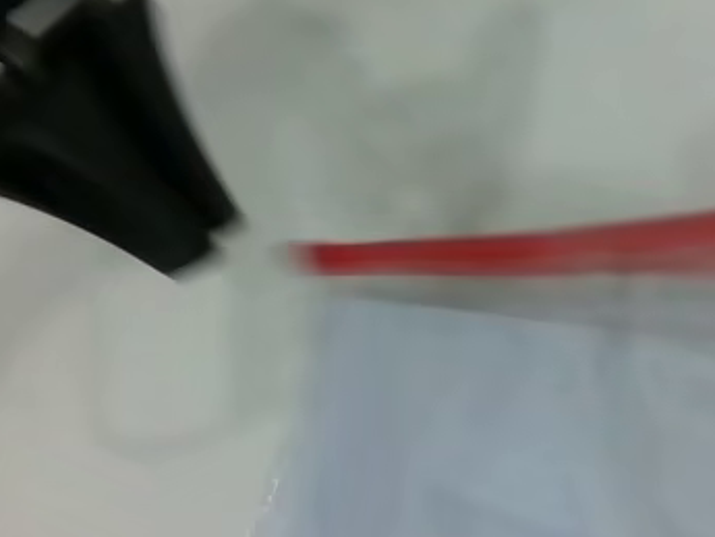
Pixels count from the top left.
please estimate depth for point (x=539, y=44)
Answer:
39.1 centimetres
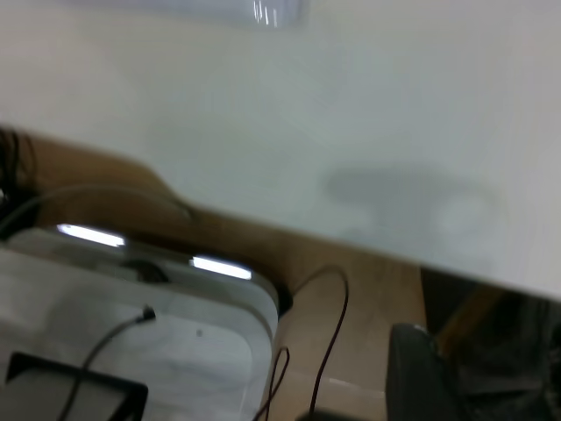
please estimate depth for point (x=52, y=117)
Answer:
45.3 centimetres
